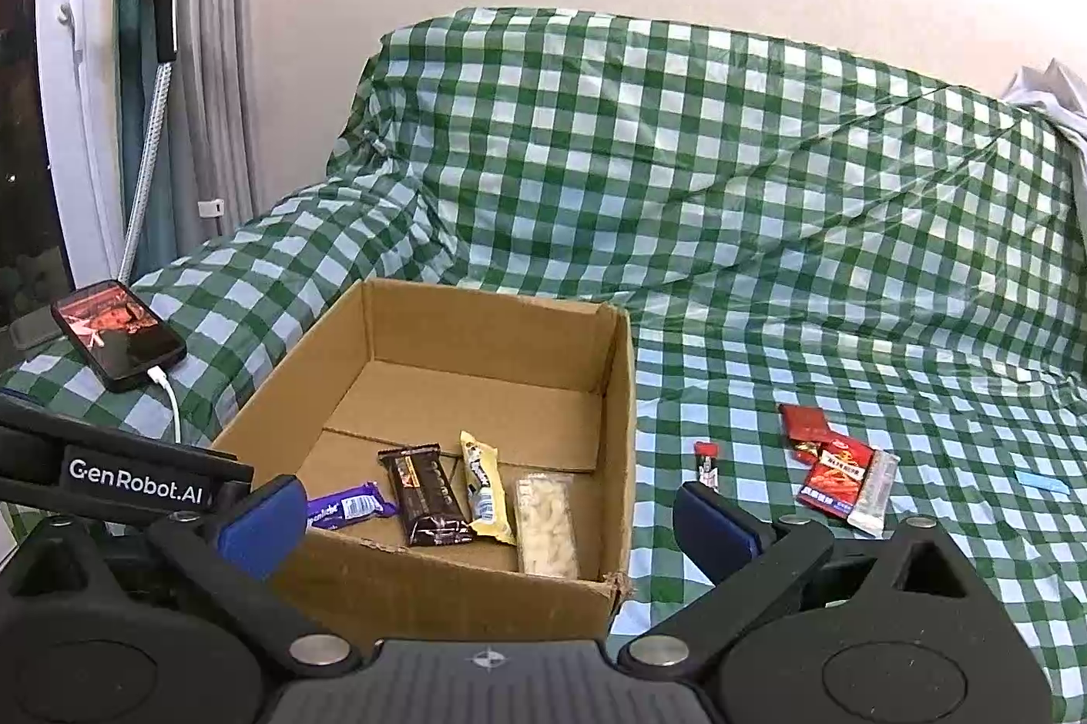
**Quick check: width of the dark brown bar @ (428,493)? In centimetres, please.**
4.4 cm

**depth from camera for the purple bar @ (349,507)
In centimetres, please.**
42.1 cm

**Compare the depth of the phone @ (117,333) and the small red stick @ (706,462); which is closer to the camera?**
the phone

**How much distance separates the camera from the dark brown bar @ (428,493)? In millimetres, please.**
449 mm

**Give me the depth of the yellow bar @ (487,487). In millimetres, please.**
444 mm

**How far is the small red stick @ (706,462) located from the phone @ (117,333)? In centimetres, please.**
55.6 cm

